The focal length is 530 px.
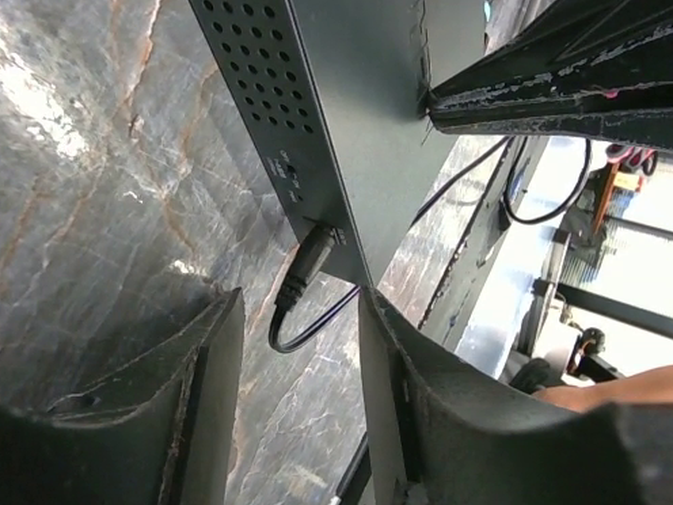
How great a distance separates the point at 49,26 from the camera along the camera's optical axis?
8.1cm

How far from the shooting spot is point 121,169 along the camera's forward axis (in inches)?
4.03

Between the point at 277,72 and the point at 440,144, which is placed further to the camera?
the point at 440,144

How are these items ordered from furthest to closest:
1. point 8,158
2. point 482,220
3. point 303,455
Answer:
point 482,220, point 303,455, point 8,158

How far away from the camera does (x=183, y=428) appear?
0.253 ft

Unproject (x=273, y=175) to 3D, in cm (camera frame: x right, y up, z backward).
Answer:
(-1.8, 2.1, -14.5)

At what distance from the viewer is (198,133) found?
0.388 ft

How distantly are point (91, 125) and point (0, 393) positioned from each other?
52mm

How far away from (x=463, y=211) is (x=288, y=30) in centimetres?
27.7

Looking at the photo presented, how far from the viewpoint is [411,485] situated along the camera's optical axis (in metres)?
0.077

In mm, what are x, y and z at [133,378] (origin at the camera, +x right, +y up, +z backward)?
(-33, -20, -85)

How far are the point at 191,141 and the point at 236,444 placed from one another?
11.2cm

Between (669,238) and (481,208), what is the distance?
172.45 inches

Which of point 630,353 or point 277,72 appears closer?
point 277,72

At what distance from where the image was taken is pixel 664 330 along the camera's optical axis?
3.989m

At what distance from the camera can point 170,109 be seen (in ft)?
0.356

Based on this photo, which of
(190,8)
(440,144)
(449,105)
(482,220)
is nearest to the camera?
(190,8)

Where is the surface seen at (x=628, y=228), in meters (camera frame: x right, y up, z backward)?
(2.246, 0.186, -4.204)

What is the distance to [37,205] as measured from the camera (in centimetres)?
8.9

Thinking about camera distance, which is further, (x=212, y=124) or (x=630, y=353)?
(x=630, y=353)

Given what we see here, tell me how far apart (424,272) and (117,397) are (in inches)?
10.20

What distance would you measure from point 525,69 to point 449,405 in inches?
4.08

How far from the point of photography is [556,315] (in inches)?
44.64
